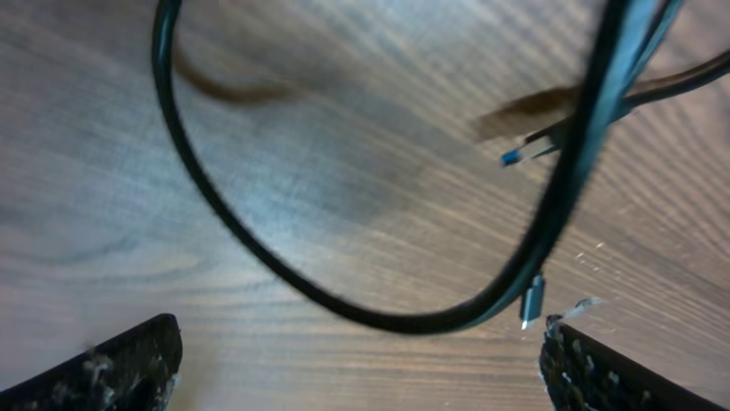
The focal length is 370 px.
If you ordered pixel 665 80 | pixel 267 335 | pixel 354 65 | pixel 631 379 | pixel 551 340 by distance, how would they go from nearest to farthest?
1. pixel 631 379
2. pixel 551 340
3. pixel 354 65
4. pixel 665 80
5. pixel 267 335

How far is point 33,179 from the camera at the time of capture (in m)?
0.120

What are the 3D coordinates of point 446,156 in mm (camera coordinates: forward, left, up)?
(142, -31, 19)

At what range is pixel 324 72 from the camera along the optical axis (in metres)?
0.116

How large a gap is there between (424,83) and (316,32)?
1.52 inches

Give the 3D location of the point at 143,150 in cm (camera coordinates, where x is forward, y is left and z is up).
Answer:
(12.0, 7.3, 1.8)

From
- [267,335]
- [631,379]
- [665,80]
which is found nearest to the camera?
[631,379]

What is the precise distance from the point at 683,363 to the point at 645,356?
55 mm

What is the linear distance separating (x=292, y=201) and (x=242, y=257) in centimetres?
3.5

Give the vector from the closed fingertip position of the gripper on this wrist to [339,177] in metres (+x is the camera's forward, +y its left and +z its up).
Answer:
(0.044, 0.009, 0.044)

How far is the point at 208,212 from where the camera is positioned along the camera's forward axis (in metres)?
0.139

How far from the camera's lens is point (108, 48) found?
102 mm

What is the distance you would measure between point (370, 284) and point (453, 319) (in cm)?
6.1

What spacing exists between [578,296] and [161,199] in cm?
22.3

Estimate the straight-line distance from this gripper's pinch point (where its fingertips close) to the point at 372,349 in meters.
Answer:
0.127

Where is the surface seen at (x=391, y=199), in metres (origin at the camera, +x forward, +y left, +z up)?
(0.150, -0.010, 0.003)

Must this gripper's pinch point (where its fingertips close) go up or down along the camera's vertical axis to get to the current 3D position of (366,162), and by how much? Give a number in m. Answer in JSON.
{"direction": "up", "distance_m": 0.050}

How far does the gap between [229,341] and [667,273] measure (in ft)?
0.828

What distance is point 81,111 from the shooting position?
0.110 m

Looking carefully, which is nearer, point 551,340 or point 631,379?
point 631,379

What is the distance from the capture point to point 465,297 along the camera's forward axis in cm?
19.7

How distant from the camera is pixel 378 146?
0.135 meters

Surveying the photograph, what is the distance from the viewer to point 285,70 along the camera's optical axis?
11.3 cm

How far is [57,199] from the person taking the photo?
125 mm

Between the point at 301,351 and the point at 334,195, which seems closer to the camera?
the point at 334,195

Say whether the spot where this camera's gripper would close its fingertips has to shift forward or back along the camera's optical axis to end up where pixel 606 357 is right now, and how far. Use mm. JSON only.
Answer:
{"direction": "back", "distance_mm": 23}

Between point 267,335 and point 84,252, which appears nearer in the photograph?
point 84,252
